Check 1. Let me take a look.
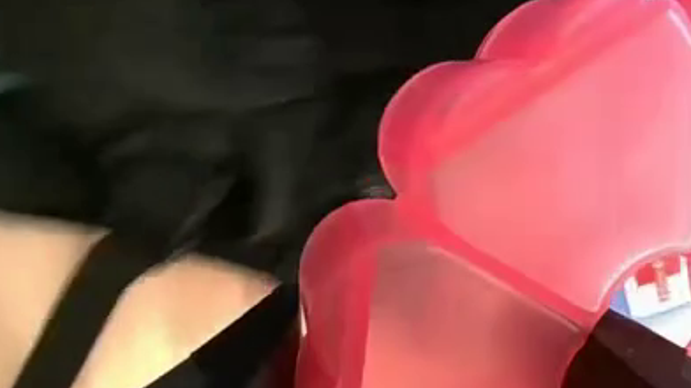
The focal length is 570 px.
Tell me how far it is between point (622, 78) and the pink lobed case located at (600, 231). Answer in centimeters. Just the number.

2.2

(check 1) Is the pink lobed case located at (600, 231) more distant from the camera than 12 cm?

Nope.

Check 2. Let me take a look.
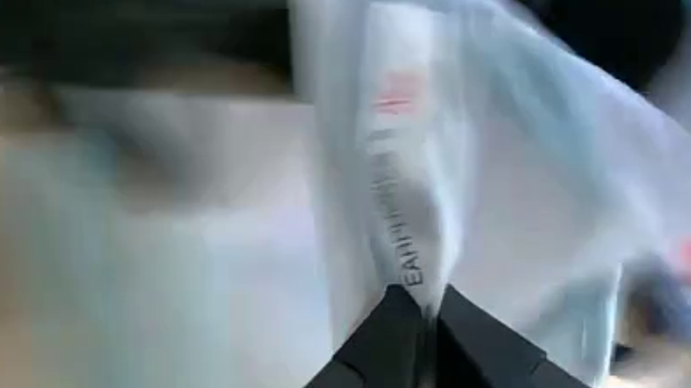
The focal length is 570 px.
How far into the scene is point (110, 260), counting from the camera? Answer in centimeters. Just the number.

30.4

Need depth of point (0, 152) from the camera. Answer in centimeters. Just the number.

30.3

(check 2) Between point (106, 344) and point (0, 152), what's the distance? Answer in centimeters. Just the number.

11.5

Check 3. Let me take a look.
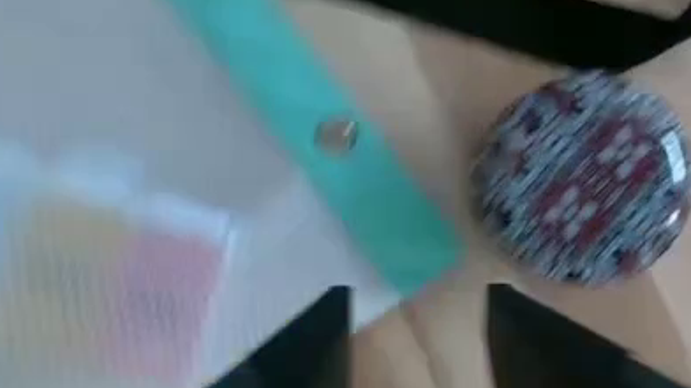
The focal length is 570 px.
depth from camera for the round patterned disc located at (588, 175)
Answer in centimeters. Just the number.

16.4

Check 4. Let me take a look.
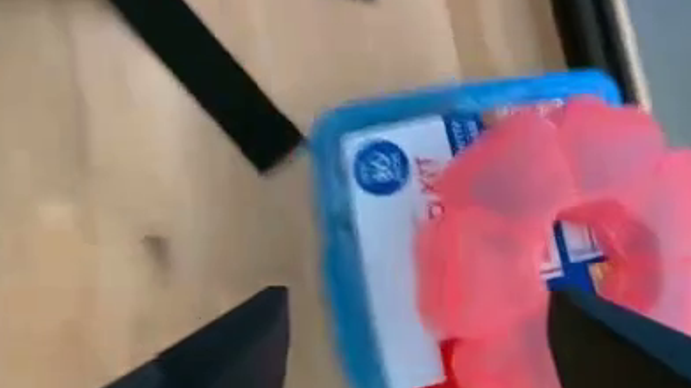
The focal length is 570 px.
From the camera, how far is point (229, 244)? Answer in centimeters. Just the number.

24.1

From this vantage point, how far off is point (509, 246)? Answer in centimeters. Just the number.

18.4

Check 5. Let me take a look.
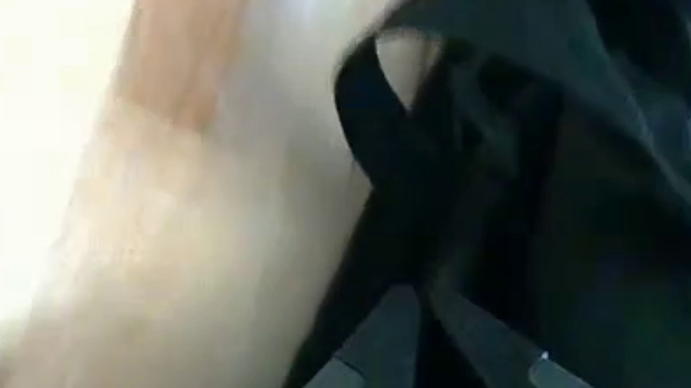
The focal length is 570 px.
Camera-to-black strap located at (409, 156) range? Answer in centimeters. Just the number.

17.3

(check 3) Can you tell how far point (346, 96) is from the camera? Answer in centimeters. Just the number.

19.5

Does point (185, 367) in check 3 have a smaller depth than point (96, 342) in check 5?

Nope.

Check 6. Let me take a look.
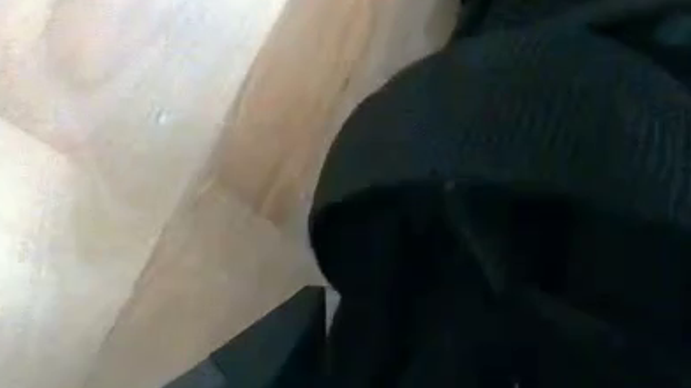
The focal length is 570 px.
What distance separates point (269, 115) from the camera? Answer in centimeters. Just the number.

14.6

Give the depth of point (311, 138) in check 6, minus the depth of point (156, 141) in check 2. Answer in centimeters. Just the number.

-18.9

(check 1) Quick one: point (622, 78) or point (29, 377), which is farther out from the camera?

point (29, 377)

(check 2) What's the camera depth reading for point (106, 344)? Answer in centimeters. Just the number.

28.4

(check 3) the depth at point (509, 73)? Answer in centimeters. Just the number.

19.6

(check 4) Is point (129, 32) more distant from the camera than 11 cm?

Yep.

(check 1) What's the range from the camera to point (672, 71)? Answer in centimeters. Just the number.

8.0

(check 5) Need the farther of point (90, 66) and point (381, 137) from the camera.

point (381, 137)

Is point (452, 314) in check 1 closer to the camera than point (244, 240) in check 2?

Yep.

